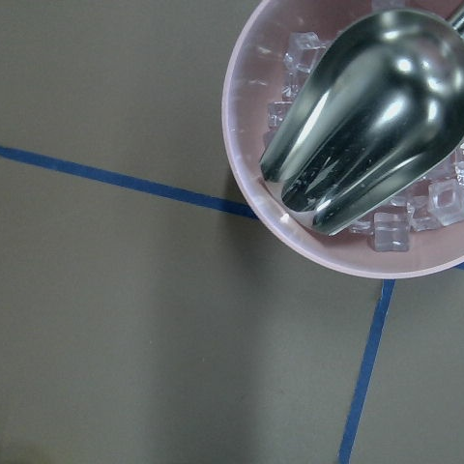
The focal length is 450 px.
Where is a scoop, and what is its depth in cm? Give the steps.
Position in the image: (376, 106)
Opposite edges: (322, 58), (454, 146)
Size in pixels = √((454 − 322)² + (146 − 58)²) = 159 px
Real size ≈ 9.6 cm
Depth = focal length × real size / size in pixels = 450 × 9.6 / 159 = 27.2 cm
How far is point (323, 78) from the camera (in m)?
0.27
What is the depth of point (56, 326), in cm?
37.4
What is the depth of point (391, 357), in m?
0.37
